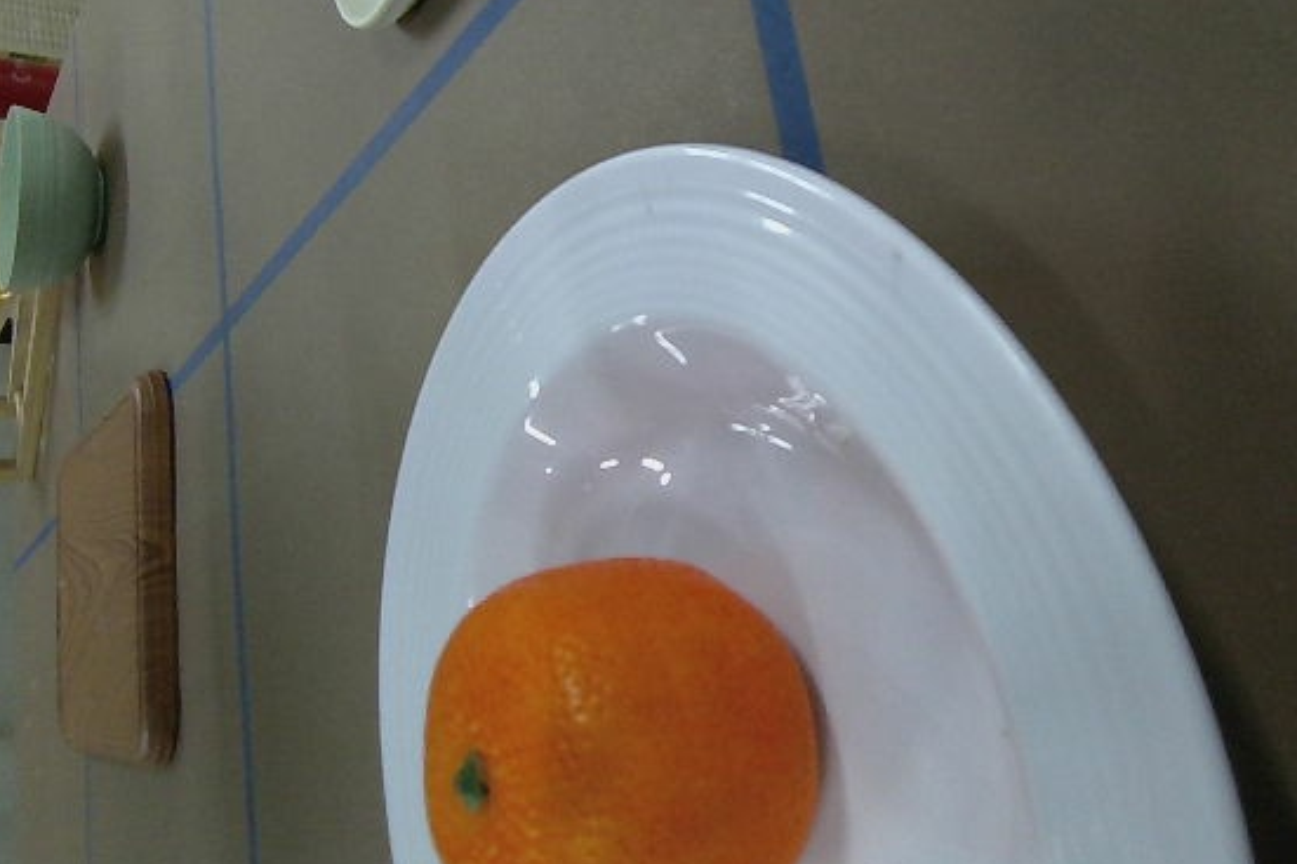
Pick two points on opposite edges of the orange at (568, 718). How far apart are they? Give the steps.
Physical size ~ 6.9 cm
Endpoints: (427, 718), (813, 718)
Apparent size = 813 - 427 = 386 px
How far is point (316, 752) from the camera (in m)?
0.417
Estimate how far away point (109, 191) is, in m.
0.783
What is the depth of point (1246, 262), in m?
0.146
